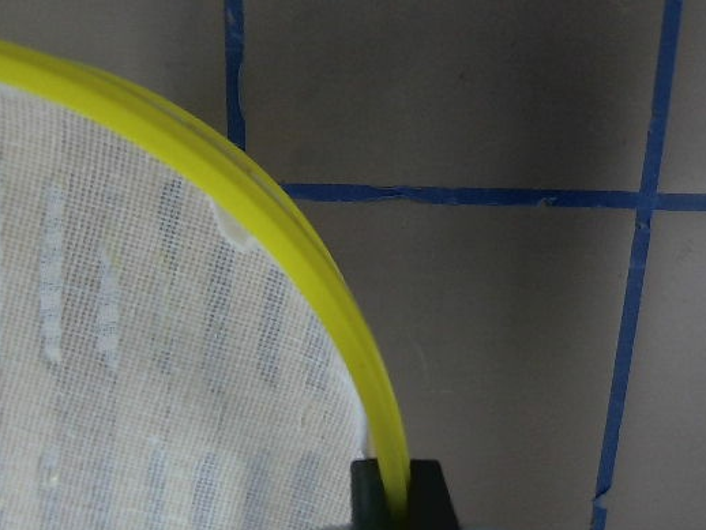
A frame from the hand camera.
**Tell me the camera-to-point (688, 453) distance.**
405 mm

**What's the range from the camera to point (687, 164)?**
360 mm

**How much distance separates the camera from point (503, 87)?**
348 mm

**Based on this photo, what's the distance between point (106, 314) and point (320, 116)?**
213 mm

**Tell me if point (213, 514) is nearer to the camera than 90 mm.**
Nope

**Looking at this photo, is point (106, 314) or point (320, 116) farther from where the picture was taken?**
Point (320, 116)

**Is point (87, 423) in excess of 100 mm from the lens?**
Yep

